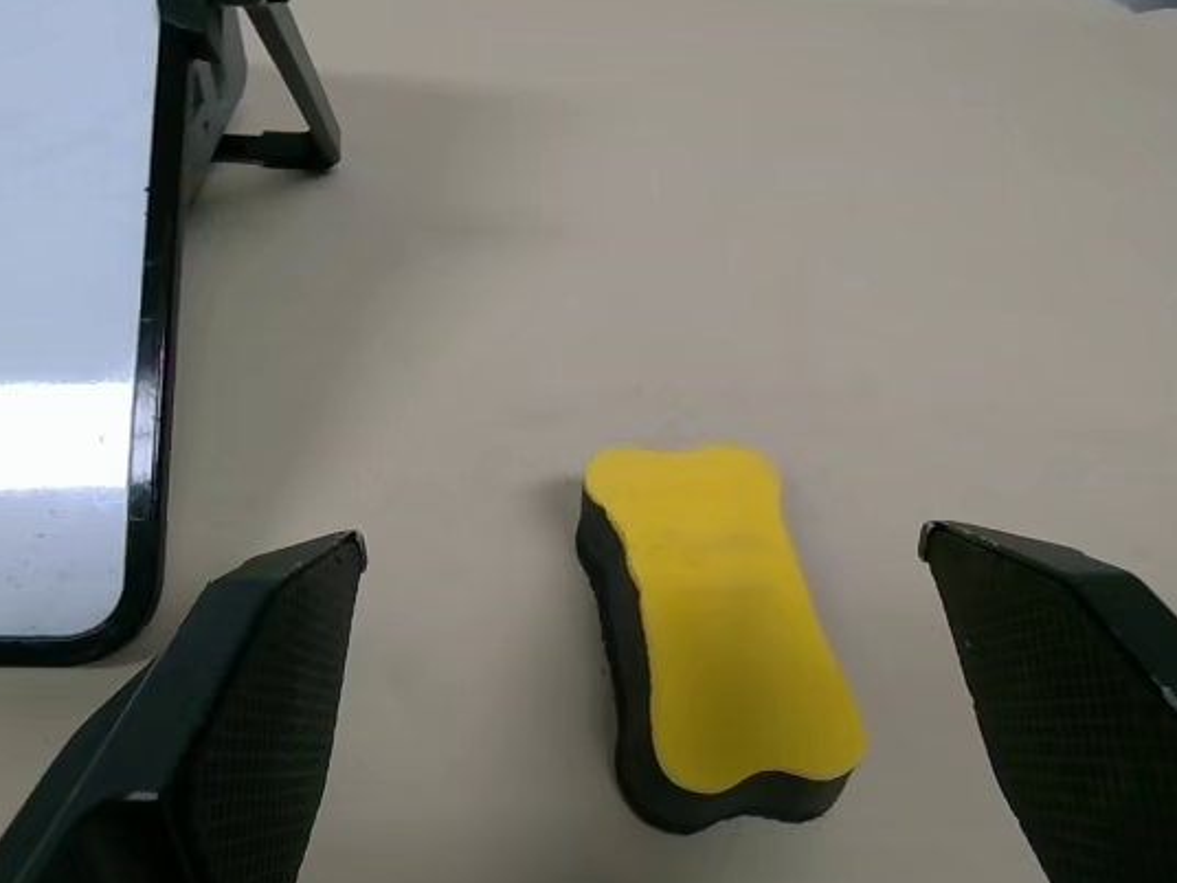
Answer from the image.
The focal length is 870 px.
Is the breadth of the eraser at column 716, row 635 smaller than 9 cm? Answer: Yes.
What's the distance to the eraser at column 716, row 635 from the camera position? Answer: 145 mm.
